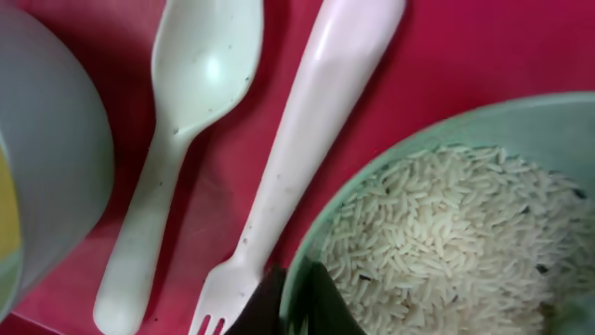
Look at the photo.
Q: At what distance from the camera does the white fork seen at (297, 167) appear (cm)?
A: About 10 cm.
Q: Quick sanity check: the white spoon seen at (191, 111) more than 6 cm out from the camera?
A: Yes.
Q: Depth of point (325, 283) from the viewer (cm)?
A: I'd say 8 cm.
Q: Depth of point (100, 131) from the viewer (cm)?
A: It's 10 cm away.
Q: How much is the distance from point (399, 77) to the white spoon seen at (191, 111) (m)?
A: ~0.07 m
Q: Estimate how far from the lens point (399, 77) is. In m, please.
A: That's 0.09 m.
